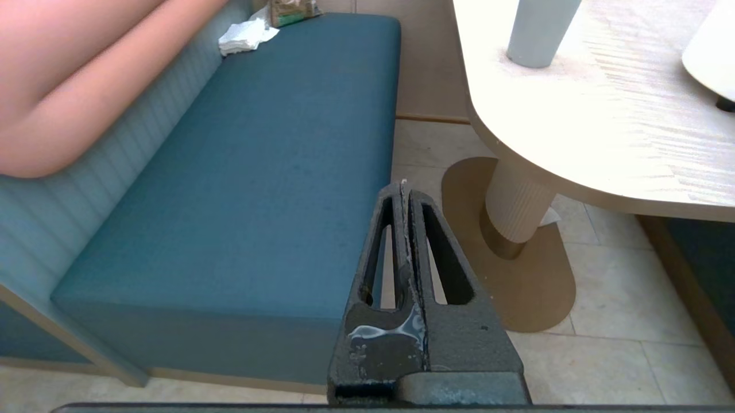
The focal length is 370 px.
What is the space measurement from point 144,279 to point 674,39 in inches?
34.34

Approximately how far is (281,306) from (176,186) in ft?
1.088

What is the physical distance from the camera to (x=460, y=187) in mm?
1307

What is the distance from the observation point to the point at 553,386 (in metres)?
0.918

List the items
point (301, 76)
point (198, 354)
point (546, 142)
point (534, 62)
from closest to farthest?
point (546, 142) → point (534, 62) → point (198, 354) → point (301, 76)

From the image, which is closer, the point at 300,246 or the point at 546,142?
the point at 546,142

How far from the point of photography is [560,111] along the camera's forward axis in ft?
1.364

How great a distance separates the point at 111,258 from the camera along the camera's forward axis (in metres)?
0.554

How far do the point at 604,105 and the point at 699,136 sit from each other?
0.324 feet

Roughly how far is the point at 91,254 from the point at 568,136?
0.669 m

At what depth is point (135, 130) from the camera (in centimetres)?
69.6

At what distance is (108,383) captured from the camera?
829mm

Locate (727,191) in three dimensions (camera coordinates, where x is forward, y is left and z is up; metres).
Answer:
(0.339, -0.333, 0.018)

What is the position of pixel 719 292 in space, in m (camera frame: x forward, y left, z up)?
(0.972, -0.932, -0.217)

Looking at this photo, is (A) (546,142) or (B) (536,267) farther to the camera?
(B) (536,267)

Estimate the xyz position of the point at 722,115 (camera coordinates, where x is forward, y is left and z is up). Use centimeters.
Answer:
(42.9, -41.5, 11.2)

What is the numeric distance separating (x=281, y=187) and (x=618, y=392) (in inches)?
37.68

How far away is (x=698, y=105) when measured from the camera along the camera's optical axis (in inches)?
17.35

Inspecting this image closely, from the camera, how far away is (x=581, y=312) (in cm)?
105.7

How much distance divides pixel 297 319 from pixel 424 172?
0.943 metres

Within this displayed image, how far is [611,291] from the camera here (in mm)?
1103

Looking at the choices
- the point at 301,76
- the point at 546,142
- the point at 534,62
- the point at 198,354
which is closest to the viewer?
the point at 546,142
